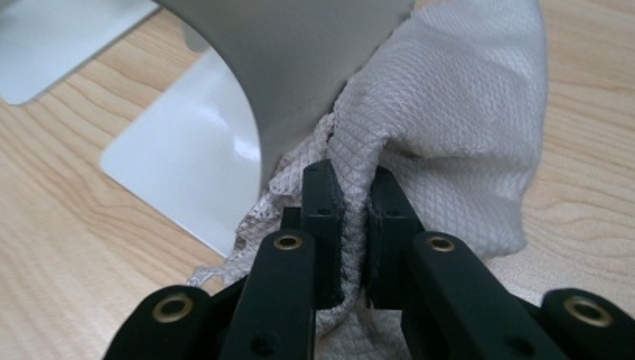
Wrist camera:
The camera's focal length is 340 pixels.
I need to know if the surface at x=41, y=139 is closer than 12cm to the camera. Yes or no? No
Given the surface at x=13, y=192 and the surface at x=108, y=52, return the one farther from the camera. Tell me briefly. The surface at x=108, y=52 is further.
I need to know which is nearer the camera, the surface at x=168, y=123 or the surface at x=80, y=254. Tell me briefly. Going with the surface at x=80, y=254.
Please verify whether the lens is less than 7.3cm from the surface at x=45, y=183. Yes or no? No
For this image, determine the depth of the surface at x=136, y=197. Tell me briefly. Around 14.3cm.
